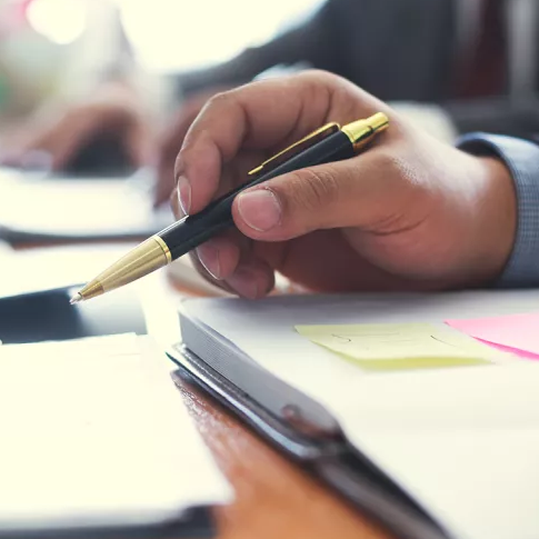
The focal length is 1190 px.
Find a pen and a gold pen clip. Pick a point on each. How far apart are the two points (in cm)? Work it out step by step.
Pen: pixel (221, 208), depth ≈ 43.0 cm
Gold pen clip: pixel (300, 143), depth ≈ 43.8 cm
Gap in the image plane ≈ 3.8 cm
Depth gap = 43.8 − 43.0 = 0.8 cm
Distance = √(gap in the image plane² + depth gap²) = √(3.8² + 0.8²) = 3.9 cm
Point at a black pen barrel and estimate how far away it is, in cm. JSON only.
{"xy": [221, 207], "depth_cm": 43.0}
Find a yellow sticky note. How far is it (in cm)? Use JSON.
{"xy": [398, 346], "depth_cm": 38.3}
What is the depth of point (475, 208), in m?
0.462
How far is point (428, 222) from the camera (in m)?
0.447
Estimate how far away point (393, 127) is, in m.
0.450
